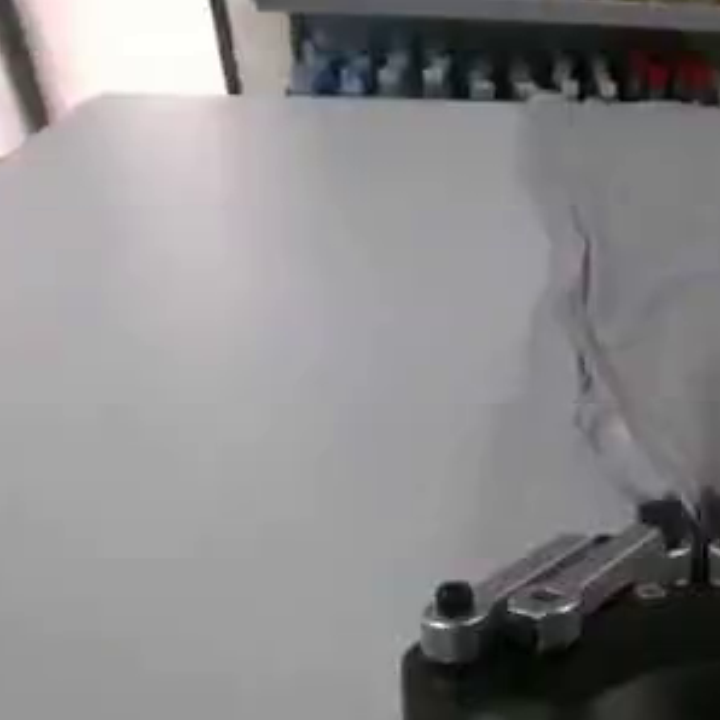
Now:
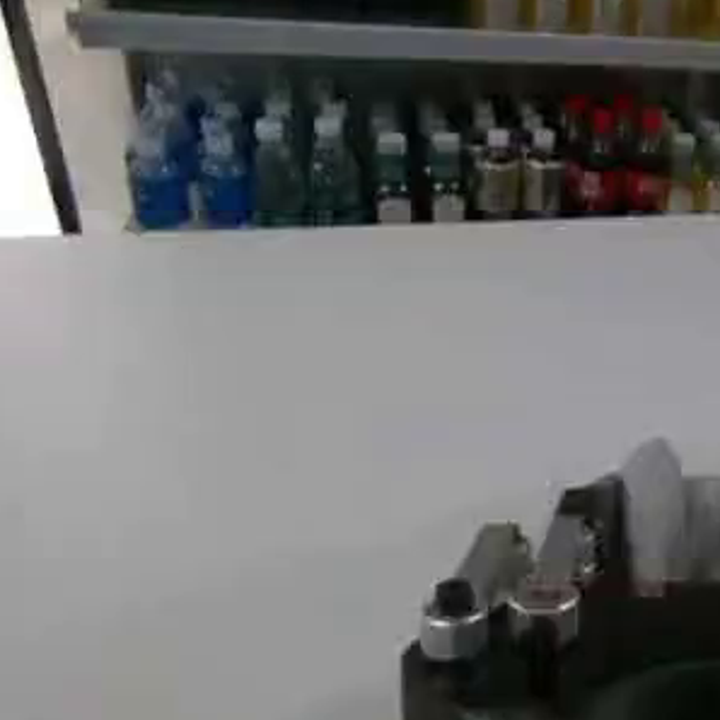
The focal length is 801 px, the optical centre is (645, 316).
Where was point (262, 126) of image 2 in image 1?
[383, 74]
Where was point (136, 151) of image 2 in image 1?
[292, 88]
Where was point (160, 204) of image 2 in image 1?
hidden
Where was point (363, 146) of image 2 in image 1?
[461, 90]
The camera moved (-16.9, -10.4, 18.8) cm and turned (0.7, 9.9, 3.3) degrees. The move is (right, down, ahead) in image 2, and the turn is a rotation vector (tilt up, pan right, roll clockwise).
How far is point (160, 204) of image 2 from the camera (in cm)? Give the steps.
Match in image 1: hidden, so can't triangulate
Depth: about 97.8 cm
